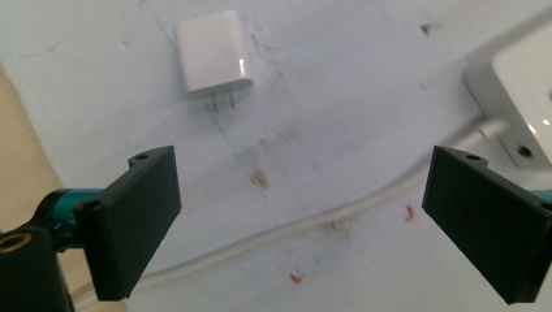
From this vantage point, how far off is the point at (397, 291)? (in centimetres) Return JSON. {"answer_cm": 20.8}
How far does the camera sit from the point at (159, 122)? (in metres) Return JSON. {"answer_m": 0.222}
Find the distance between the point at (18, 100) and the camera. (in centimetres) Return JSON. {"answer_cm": 22.9}
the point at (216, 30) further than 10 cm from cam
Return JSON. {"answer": true}
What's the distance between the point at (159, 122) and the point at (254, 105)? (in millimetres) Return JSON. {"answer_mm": 76}
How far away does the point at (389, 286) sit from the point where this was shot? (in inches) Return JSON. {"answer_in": 8.2}
